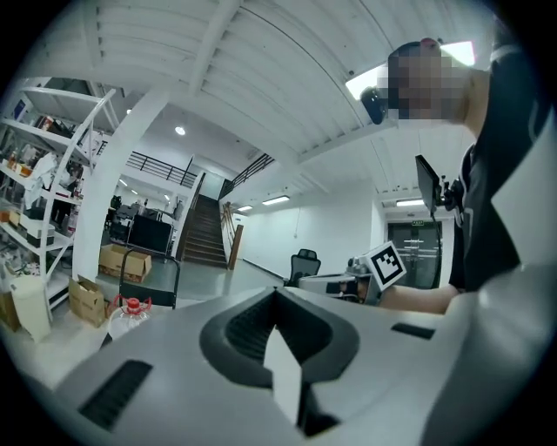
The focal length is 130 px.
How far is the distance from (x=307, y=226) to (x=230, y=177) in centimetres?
695.1

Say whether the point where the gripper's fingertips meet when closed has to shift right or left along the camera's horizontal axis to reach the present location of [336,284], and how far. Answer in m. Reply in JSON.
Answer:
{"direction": "right", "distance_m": 0.093}

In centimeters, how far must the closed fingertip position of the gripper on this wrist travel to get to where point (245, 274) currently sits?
350.1

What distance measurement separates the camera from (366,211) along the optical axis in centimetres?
229.2

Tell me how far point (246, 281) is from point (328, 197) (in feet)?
9.00

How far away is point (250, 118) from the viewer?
1.66 metres

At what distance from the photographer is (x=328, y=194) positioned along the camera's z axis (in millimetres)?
3099

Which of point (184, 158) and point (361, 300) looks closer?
point (361, 300)

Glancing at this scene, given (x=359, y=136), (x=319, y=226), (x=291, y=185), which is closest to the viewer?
(x=359, y=136)

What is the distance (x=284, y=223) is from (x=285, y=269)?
4.662ft

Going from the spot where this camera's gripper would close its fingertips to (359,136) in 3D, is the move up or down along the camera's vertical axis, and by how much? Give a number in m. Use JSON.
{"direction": "up", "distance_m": 1.214}

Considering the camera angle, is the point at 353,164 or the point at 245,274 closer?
the point at 353,164

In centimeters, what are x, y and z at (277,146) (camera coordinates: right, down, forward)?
(0.3, -130.0, 203.6)

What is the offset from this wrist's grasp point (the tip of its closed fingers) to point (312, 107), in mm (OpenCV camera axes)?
(449, -1533, 1211)

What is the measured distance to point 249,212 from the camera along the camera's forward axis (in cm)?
609.2

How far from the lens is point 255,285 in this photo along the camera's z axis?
2.57 metres

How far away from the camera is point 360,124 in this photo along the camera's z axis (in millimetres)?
1332

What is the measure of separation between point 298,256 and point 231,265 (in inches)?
83.46

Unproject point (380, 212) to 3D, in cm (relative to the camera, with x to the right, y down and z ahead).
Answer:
(262.4, -26.7, 281.6)

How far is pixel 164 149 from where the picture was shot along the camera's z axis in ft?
16.64

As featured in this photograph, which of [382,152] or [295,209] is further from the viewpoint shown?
[295,209]

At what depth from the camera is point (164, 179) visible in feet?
16.86

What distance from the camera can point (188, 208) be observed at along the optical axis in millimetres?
2864

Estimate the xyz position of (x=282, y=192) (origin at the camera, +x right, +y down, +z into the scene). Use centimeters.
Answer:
(17.2, -97.9, 412.5)

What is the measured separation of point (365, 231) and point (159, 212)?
4507 millimetres

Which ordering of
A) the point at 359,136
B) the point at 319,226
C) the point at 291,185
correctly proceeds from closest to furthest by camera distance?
1. the point at 359,136
2. the point at 319,226
3. the point at 291,185

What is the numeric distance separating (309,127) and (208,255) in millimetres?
3778
